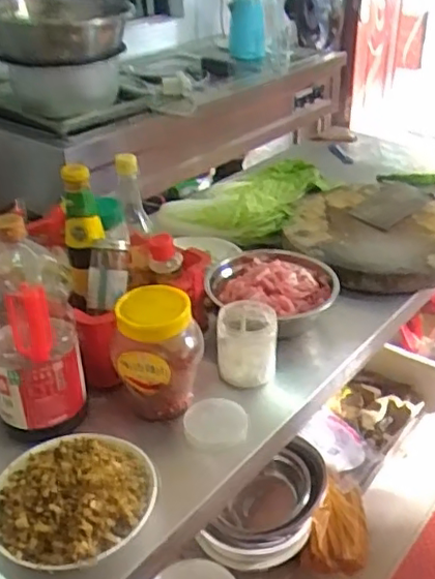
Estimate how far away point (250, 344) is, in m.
0.91
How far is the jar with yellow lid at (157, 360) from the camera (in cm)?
86.4
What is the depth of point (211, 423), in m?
0.86
